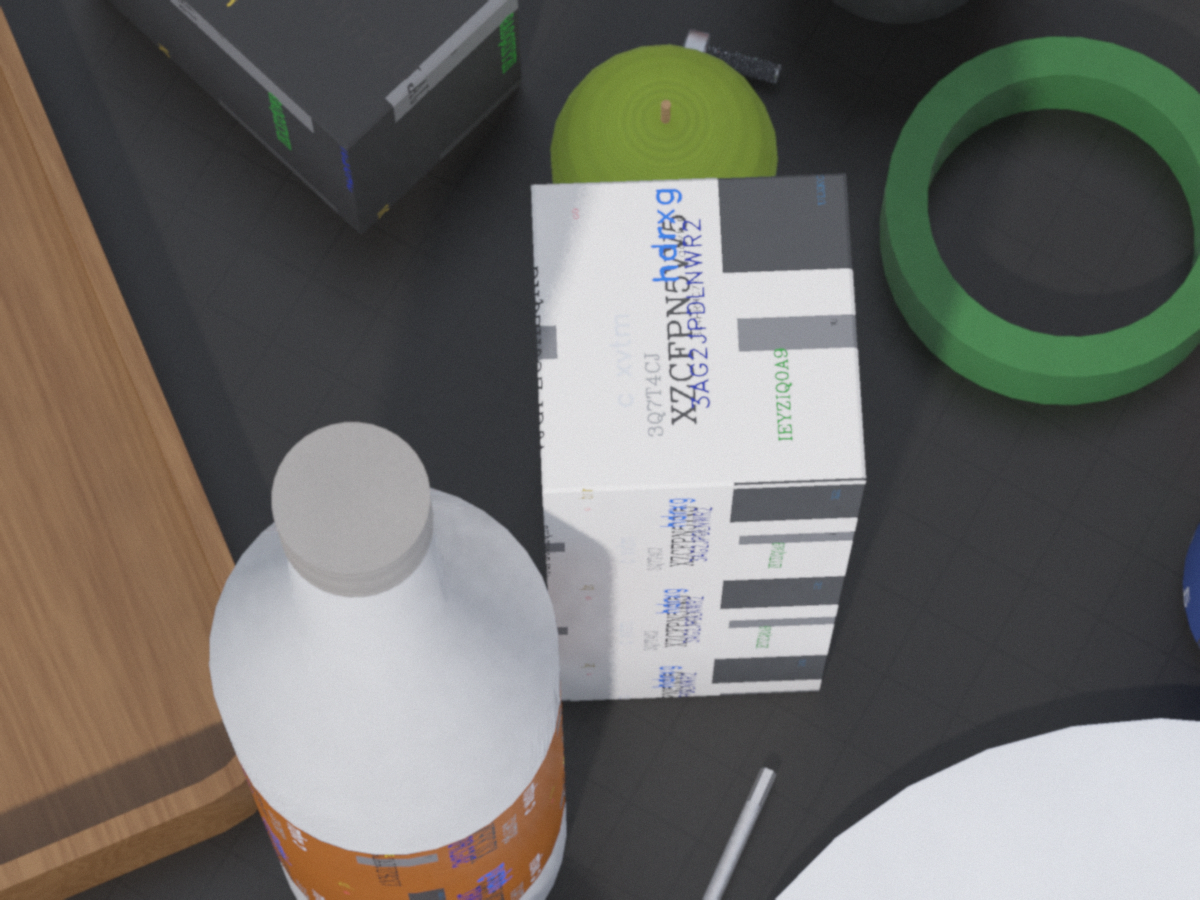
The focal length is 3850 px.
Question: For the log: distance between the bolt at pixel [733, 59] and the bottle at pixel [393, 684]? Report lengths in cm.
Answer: 33.2

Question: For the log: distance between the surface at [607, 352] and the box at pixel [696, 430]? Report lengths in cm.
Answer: 2.7

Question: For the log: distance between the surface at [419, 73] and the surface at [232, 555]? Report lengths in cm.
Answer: 14.0

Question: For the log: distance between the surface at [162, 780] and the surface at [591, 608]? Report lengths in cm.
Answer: 14.7

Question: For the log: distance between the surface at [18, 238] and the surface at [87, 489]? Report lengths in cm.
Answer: 7.6

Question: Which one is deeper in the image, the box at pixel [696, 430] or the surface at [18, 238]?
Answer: surface at [18, 238]

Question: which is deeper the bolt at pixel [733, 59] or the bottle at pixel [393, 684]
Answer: bolt

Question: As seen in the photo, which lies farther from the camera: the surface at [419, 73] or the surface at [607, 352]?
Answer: surface at [419, 73]

